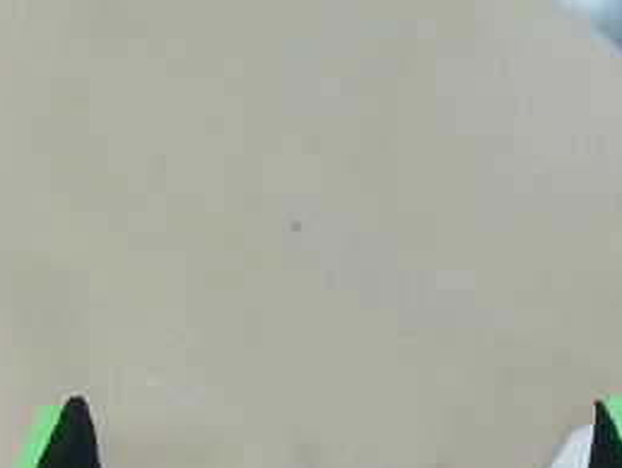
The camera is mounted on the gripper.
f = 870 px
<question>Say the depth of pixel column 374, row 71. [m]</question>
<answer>about 0.525 meters</answer>
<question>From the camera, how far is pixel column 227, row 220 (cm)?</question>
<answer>about 48.0 centimeters</answer>
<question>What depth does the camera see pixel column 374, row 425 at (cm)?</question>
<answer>about 46.3 centimeters</answer>
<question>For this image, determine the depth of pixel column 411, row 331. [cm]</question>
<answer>about 48.2 centimeters</answer>
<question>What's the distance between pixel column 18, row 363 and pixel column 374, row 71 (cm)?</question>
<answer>about 26.8 centimeters</answer>
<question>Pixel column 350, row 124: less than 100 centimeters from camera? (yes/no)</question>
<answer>yes</answer>
